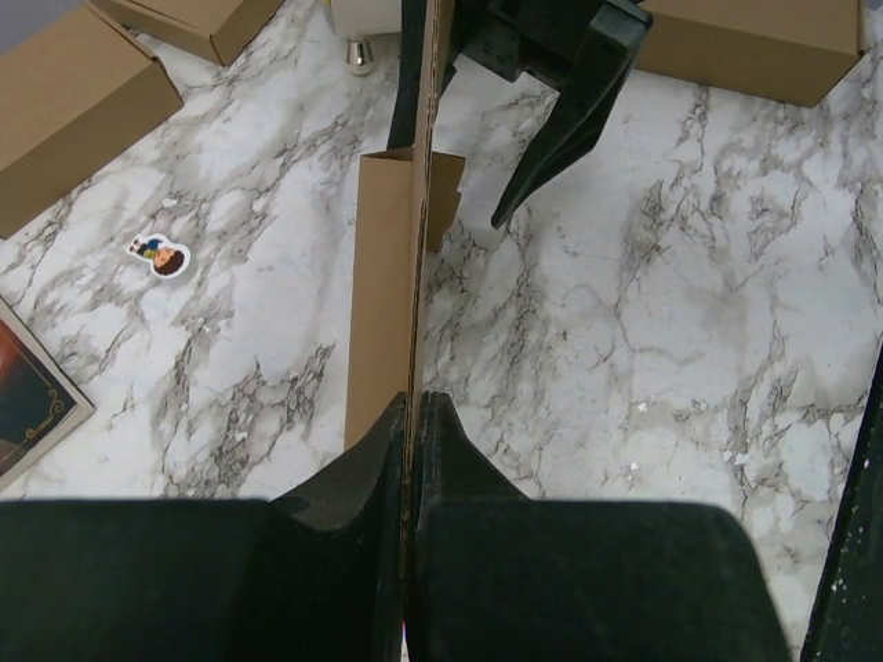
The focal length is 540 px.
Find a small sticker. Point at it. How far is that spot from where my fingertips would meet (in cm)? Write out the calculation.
Where the fingertips would meet: at (420, 405), depth ≈ 14.9 cm
Small sticker: at (167, 255), depth ≈ 40.6 cm
Forward = object depth − fingertip depth = 40.6 − 14.9 = 25.7 cm
Right of the fingertips ≈ -20.4 cm
Down from the fingertips ≈ -8.1 cm
Straight-line distance = √(forward² + right² + down²) = √(25.7² + (-20.4)² + (-8.1)²) = 33.8 cm
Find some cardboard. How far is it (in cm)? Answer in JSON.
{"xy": [210, 28], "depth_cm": 45.7}
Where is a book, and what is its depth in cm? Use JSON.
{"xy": [42, 403], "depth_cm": 36.5}
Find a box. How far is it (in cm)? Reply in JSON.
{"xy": [84, 88], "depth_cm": 41.1}
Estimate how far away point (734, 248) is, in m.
0.442
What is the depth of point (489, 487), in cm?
8.3
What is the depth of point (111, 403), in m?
0.385
